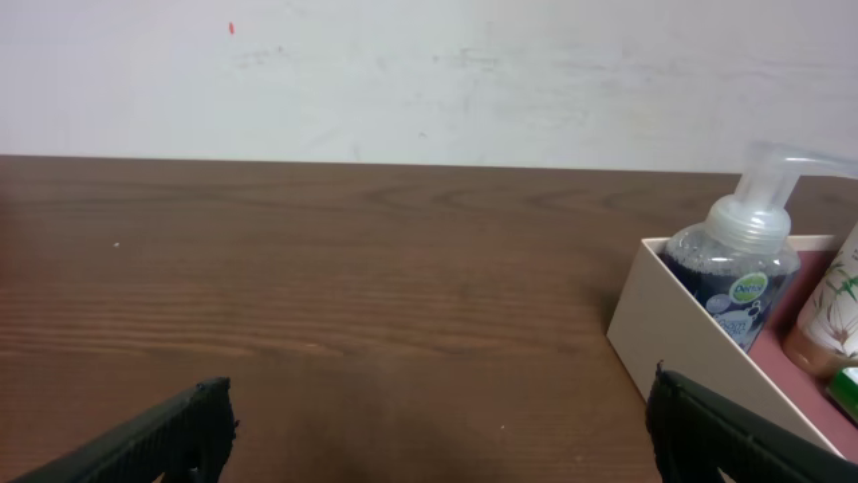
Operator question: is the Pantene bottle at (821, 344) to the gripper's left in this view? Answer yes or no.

no

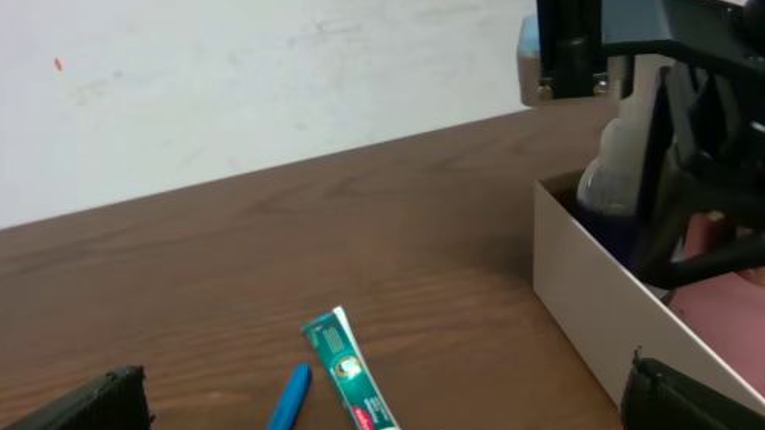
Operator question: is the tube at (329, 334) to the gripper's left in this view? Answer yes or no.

yes

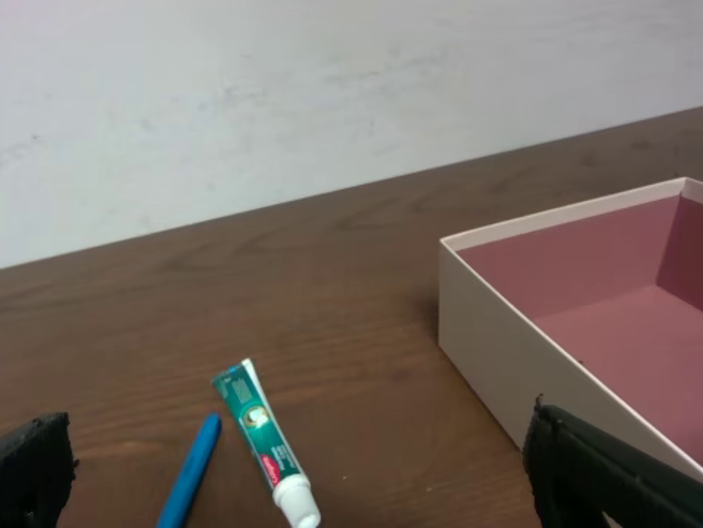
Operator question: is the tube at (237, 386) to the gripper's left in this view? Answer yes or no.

yes

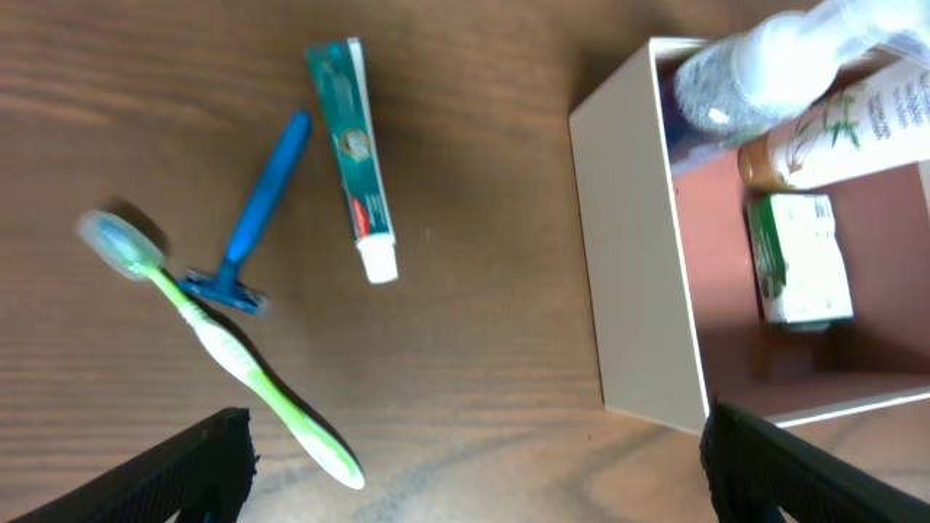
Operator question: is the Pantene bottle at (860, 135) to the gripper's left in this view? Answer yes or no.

no

